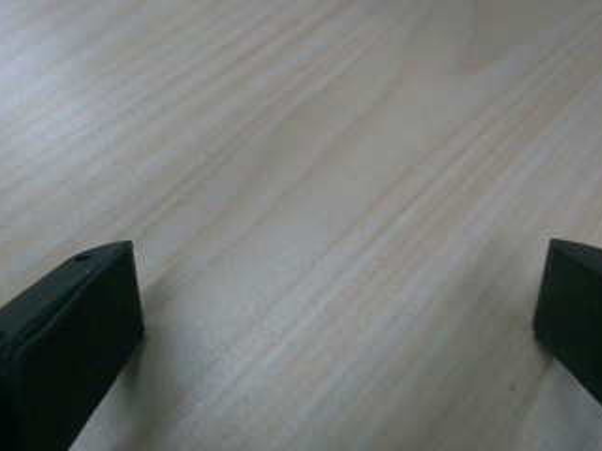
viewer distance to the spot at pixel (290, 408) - 10.2 centimetres
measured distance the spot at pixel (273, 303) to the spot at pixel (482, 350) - 5.8 centimetres
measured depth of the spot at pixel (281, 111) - 14.6 centimetres
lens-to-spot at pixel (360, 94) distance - 15.0 centimetres
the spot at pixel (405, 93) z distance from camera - 15.1 centimetres
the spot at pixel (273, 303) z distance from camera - 11.4 centimetres
